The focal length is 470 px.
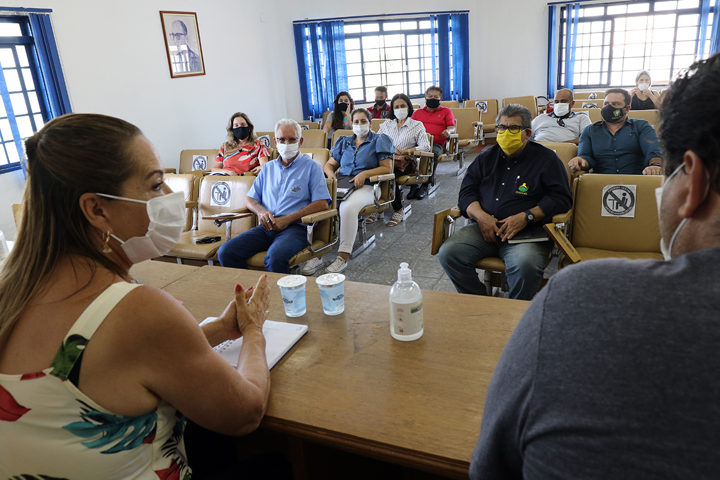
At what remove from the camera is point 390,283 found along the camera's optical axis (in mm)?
3387

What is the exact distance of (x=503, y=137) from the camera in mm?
2711

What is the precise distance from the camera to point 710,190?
587 mm

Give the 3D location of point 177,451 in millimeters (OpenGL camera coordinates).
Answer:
(-396, -460, -1016)

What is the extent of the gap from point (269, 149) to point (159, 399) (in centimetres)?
431

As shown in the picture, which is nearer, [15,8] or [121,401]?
[121,401]

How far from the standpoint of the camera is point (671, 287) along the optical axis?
1.71 ft

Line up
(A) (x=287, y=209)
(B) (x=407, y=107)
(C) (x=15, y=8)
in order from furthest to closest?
(B) (x=407, y=107) → (C) (x=15, y=8) → (A) (x=287, y=209)

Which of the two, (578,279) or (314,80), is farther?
(314,80)

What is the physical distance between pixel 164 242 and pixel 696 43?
986 centimetres

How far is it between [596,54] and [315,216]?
314 inches

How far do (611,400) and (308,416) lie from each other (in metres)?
0.68

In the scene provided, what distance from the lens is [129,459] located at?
912 mm

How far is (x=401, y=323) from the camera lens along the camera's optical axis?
1.29 meters

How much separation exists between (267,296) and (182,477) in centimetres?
56

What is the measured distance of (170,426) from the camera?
0.98m

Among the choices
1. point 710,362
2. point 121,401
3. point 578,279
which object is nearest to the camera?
point 710,362

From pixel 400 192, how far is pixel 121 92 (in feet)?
11.1

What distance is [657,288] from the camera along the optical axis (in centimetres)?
53

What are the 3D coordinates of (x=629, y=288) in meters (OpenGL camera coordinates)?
(0.31, -0.06, -0.54)

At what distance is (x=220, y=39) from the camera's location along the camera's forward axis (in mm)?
6938

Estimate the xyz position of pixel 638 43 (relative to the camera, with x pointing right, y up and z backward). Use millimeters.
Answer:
(4966, 3501, -8312)

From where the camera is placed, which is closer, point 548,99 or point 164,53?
point 164,53
